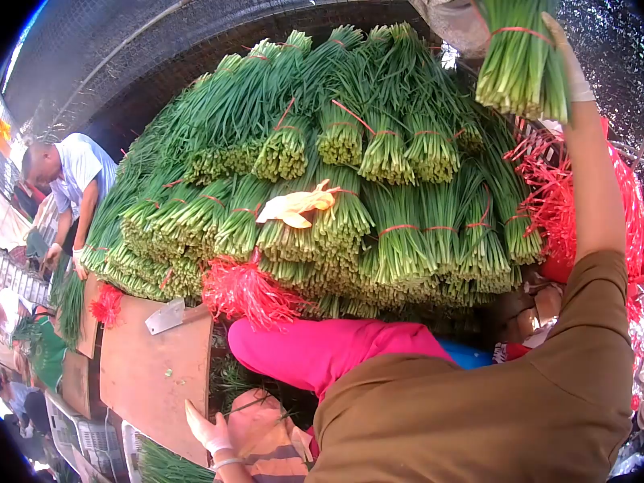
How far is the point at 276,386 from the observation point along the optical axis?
712 mm

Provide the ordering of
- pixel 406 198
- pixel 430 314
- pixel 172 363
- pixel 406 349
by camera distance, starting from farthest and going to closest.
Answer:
pixel 430 314, pixel 172 363, pixel 406 198, pixel 406 349

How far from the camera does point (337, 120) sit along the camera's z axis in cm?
53.3

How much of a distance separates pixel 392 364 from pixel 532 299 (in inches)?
16.69

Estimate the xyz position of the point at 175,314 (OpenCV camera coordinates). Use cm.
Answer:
(-42.1, 20.5, 59.3)

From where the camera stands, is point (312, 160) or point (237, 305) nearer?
point (237, 305)

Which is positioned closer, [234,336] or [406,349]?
[406,349]

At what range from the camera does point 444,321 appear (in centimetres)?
74.7

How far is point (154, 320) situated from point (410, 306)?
2.621 ft

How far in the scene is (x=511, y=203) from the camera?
410mm

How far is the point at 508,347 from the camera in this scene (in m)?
0.427

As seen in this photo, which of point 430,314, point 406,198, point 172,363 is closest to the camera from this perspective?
point 406,198

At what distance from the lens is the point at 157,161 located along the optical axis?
29.29 inches

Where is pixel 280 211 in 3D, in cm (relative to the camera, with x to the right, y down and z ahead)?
(-8.3, -5.9, 48.2)

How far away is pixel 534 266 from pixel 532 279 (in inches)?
1.28

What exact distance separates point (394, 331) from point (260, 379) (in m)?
0.563

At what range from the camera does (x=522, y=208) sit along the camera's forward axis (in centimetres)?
38.4

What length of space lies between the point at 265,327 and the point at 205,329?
0.221m

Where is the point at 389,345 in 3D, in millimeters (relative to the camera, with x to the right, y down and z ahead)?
(131, 205, 443)

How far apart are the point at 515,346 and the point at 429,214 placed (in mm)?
385

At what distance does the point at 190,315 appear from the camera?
1.884ft

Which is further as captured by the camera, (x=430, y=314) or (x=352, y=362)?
(x=430, y=314)

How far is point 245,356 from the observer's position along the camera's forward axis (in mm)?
474
